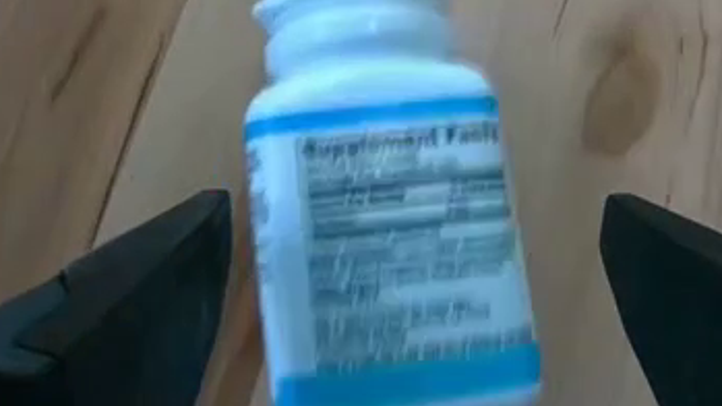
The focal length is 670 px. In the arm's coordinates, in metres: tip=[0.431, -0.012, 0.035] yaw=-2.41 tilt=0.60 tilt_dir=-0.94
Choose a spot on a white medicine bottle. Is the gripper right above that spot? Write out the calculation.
White medicine bottle: pixel (387, 218)
Going straight down, the gripper lands at: (426, 228)
Gap right in the image: about -0.006 m
Gap up in the image: about 0.002 m
Image right, in the arm's axes = (cos(yaw), sin(yaw)) = (cos(-2.41), sin(-2.41)) = (-0.744, -0.668)
Image up, in the arm's axes = (-sin(yaw), cos(yaw)) = (0.668, -0.744)
Move = gap right * image right + gap up * image up = -0.006 * (-0.744, -0.668) + 0.002 * (0.668, -0.744) = (0.006, 0.003) m
Target = tip + move = (0.431, -0.012) + (0.006, 0.003) = (0.437, -0.009) m
Length of the move = sqrt(0.006^2 + 0.003^2) = 0.007 m
Lined up (within 0.02 m)? 0.007 < 0.02, so yes
